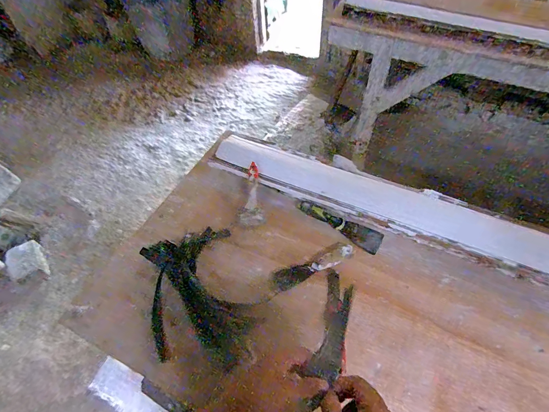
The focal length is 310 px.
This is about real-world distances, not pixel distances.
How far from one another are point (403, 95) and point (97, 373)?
1746mm

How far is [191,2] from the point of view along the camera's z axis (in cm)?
240.6

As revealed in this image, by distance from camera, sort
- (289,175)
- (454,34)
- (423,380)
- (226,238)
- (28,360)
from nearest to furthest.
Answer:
(423,380) < (226,238) < (289,175) < (454,34) < (28,360)

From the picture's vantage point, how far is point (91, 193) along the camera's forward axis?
176.8 centimetres

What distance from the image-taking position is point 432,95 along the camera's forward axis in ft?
4.350

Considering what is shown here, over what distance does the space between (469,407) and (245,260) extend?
0.448m

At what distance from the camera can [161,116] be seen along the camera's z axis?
2.173 meters

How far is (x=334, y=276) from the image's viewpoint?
2.012 ft

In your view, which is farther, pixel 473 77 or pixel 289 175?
pixel 473 77

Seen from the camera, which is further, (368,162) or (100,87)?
(100,87)

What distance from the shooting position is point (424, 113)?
1384mm

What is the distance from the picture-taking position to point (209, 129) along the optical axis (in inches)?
87.13

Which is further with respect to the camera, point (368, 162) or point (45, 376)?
point (368, 162)

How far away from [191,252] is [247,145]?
0.298 metres

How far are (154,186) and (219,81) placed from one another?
1.074 meters

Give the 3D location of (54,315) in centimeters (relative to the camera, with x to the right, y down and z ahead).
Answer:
(-96.6, 48.3, 135.1)

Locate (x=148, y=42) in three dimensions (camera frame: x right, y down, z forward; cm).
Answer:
(-100.8, -130.7, 246.0)

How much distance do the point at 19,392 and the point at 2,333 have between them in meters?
0.333

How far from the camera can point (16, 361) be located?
4.120 ft

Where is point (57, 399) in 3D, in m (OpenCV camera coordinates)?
(-0.844, 0.752, 1.192)

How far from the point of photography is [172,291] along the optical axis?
0.591 meters

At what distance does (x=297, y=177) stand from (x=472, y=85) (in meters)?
0.954

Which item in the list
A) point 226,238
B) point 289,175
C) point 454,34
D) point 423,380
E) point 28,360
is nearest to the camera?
point 423,380
